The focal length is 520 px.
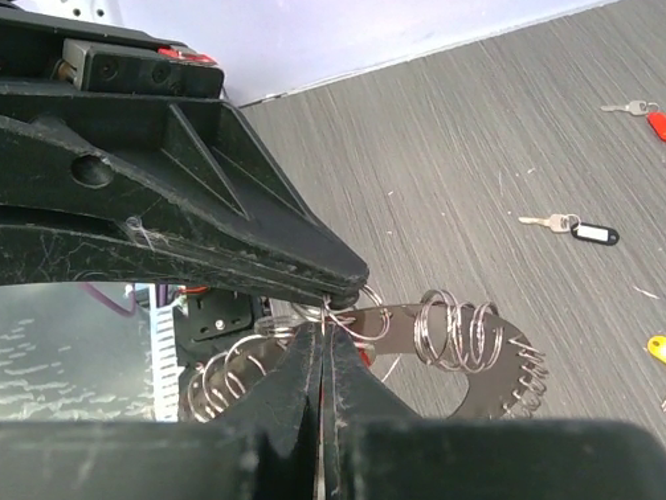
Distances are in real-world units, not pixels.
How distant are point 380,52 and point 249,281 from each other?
2.414 feet

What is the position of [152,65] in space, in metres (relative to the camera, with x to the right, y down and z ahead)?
(-0.053, -0.054, 0.154)

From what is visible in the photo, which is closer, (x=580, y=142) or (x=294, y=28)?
(x=580, y=142)

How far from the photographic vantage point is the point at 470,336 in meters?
0.188

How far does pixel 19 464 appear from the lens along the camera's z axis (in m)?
0.032

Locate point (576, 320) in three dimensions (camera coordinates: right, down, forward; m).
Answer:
(0.241, 0.070, 0.511)

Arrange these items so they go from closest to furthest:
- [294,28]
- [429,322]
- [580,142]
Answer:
[429,322] → [580,142] → [294,28]

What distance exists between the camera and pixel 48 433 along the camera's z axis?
3.4 cm

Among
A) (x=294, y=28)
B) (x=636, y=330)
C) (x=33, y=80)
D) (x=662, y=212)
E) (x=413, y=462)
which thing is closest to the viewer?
(x=413, y=462)

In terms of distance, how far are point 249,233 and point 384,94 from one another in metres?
0.624

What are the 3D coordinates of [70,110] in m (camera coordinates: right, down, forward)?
(-0.067, -0.036, 0.134)

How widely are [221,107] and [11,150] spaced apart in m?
0.075

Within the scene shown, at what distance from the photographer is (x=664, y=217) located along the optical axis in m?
0.556

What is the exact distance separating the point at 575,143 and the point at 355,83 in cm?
30.3

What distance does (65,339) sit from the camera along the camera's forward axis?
1.930ft

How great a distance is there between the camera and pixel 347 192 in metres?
0.642

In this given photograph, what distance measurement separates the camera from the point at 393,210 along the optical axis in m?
0.616

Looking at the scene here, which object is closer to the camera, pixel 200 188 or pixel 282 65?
pixel 200 188

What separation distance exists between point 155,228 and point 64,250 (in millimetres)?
24

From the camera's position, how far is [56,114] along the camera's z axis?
131mm

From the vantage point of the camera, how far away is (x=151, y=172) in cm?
14.7

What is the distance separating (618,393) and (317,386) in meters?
0.468

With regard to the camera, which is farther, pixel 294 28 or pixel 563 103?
pixel 294 28
